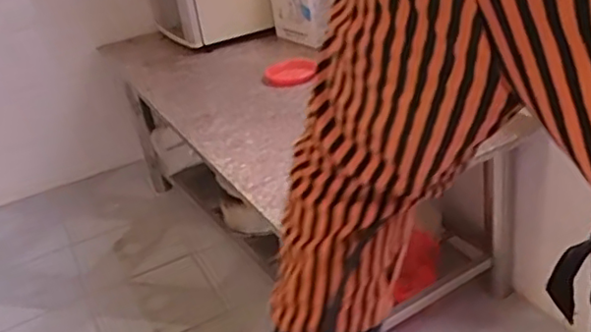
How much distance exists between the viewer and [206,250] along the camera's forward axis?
211.5 cm

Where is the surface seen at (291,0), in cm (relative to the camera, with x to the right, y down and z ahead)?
(-1.4, -58.6, 217.9)

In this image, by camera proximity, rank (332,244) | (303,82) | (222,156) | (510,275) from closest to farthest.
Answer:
1. (332,244)
2. (222,156)
3. (510,275)
4. (303,82)

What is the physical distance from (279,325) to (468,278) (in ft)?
4.104

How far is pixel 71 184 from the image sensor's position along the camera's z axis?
280.5 cm

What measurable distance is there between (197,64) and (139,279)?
758 mm

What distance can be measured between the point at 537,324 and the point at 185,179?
127.1 centimetres

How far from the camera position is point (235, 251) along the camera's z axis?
211.7cm

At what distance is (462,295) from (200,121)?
81.5 cm

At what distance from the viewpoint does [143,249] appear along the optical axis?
2.130m

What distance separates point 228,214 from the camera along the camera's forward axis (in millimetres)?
1898

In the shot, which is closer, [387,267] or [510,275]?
[387,267]

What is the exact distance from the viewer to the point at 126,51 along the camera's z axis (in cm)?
231.2

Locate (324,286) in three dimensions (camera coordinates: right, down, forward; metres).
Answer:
(0.017, 0.069, 0.362)

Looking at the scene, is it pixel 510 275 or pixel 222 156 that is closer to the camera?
pixel 222 156

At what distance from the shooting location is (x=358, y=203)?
0.349 m

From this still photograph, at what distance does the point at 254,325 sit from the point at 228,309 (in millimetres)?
108

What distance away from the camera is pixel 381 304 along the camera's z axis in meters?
0.382

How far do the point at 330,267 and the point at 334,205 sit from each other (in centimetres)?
3.7

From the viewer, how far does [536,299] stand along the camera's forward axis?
5.106 feet

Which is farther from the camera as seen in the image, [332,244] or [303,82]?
[303,82]

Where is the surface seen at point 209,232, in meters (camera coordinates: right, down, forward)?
(-0.301, 0.233, 2.227)

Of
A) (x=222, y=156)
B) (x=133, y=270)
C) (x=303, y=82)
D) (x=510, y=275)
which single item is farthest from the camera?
(x=133, y=270)
